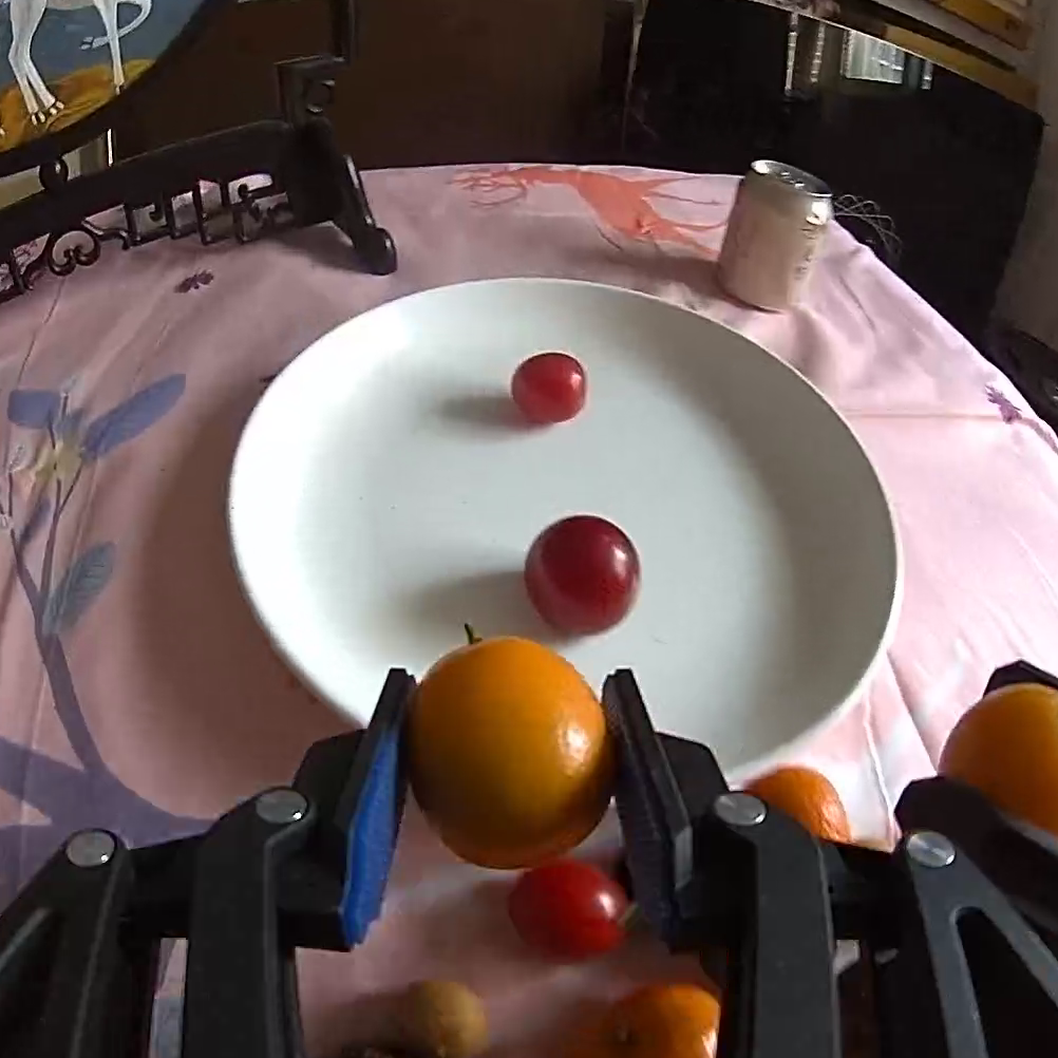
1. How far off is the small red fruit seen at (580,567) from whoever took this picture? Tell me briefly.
The small red fruit seen at (580,567) sits 0.199 m from the camera.
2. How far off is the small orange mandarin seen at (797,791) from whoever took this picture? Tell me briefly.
The small orange mandarin seen at (797,791) sits 0.156 m from the camera.
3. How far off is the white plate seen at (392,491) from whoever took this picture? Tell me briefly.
The white plate seen at (392,491) sits 0.253 m from the camera.
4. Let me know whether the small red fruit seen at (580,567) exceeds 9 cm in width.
no
